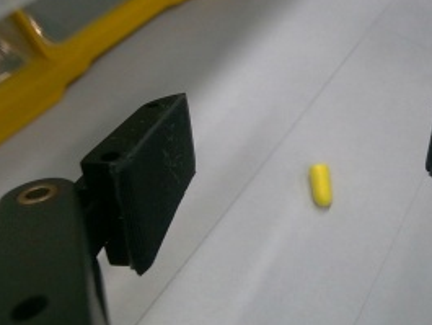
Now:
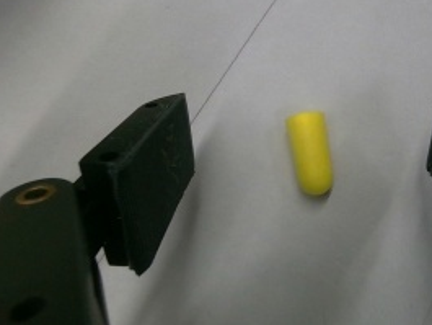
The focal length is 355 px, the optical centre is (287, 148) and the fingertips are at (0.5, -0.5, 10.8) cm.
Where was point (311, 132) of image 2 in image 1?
[322, 173]
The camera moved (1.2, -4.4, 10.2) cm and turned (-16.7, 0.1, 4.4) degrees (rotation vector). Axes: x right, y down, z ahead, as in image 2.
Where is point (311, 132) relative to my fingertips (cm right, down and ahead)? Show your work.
Same point in image 1: (322, 173)
Lens distortion: small
Without the rotation = (322, 173) rotated by (16.7, -0.1, -4.4) degrees = (320, 65)
Shift in y = 65 - 132 = -67 px
Pixels from centre = 65 - 148 = -83 px
Depth = (focal length * move down - pixels from centre * move ahead) / shift = (355 * (-4.4) - (-83) * 10.2) / (-67) = (-1562 - (-846.6)) / (-67) = -715.4 / (-67) = 10.7 cm
Right of the camera = (x - centre x) * depth / focal length = (311 - 287) * 10.7 / 355 = 0.7 cm
Down from the camera = (y - centre y) * depth / focal length = (132 - 148) * 10.7 / 355 = -0.5 cm
From the fingertips = (right, down, depth) - fingertips = (0.7, -0.5, 10.7) - (0.5, -0.5, 10.8) = (0.2, 0.0, -0.1) cm
Between the fingers? yes
